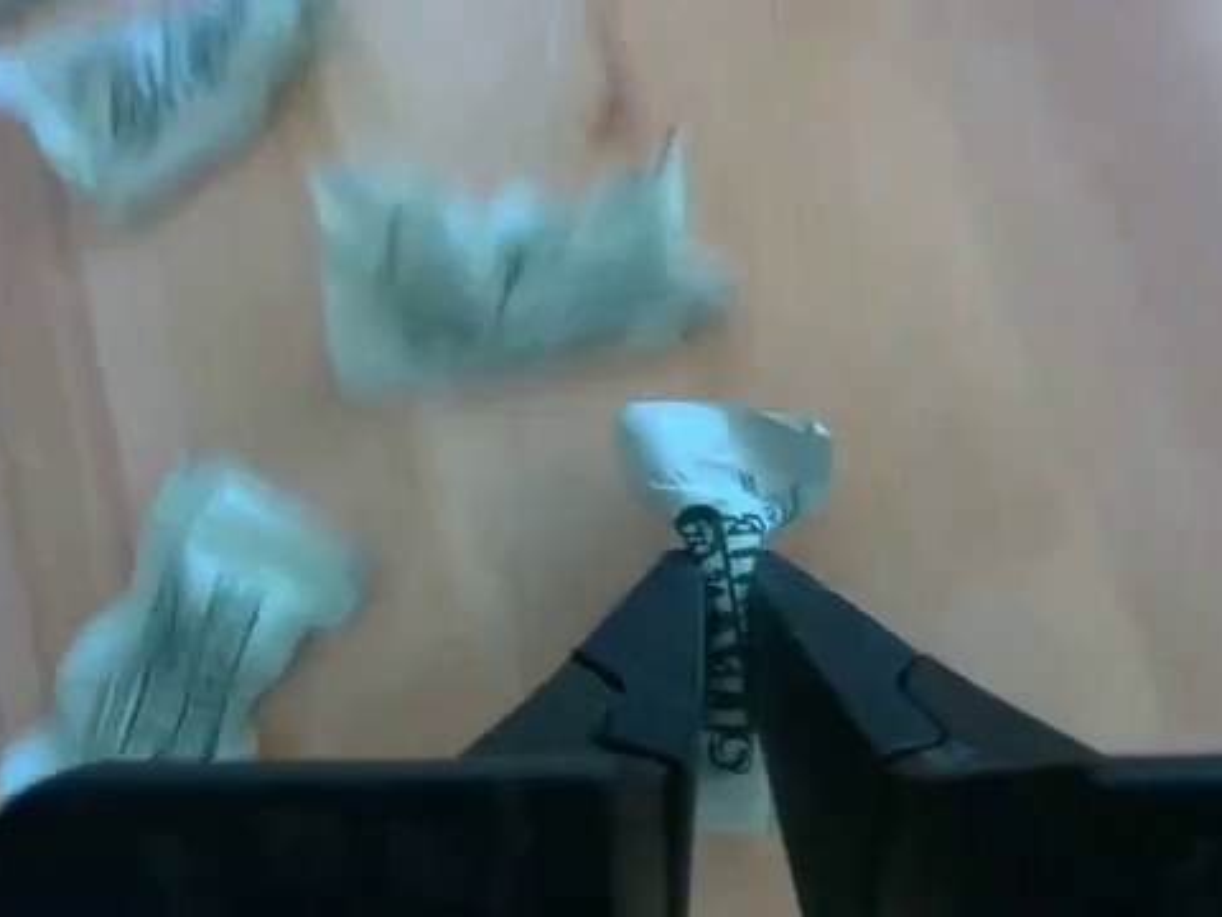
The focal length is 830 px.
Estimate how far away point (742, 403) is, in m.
0.121
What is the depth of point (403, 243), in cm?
11.3
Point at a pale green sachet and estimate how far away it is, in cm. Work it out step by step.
Position in the image: (245, 582)
Edges: (95, 616), (250, 709)
Size in the image = sqrt((250 - 95)^2 + (709 - 616)^2) = 181 px
True size ≈ 2.6 cm
Distance from the camera = focal length * true size / size in the image = 830 * 2.6 / 181 = 11.9 cm
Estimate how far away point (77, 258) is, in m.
0.128
